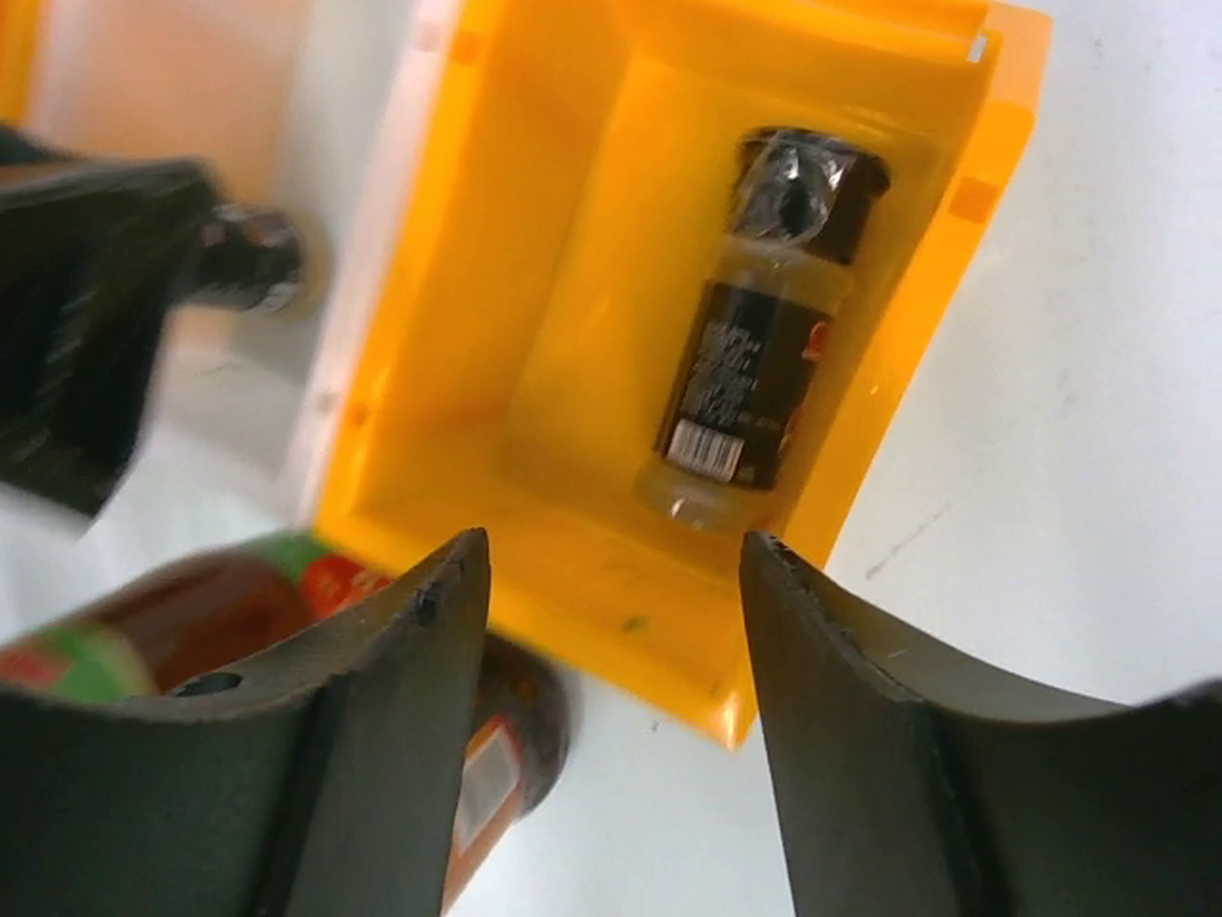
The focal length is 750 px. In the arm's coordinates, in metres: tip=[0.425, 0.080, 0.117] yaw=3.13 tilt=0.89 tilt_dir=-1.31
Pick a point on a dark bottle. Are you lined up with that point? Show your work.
Dark bottle: pixel (808, 190)
Where the gripper would land if lowered vertically: (678, 517)
Error right in the image ≈ 0.034 m
Error up in the image ≈ 0.081 m
Image right, in the arm's axes = (cos(yaw), sin(yaw)) = (cos(3.13), sin(3.13)) = (-1.000, 0.012)
Image up, in the arm's axes = (-sin(yaw), cos(yaw)) = (-0.012, -1.000)
Move = error right * image right + error up * image up = 0.034 * (-1.000, 0.012) + 0.081 * (-0.012, -1.000) = (-0.035, -0.081) m
Goal = tip + move = (0.425, 0.080) + (-0.035, -0.081) = (0.390, -0.001) m
Length of the move = sqrt((-0.035)^2 + (-0.081)^2) = 0.088 m
Lined up (within 0.02 m)? 0.088 >= 0.02, so no
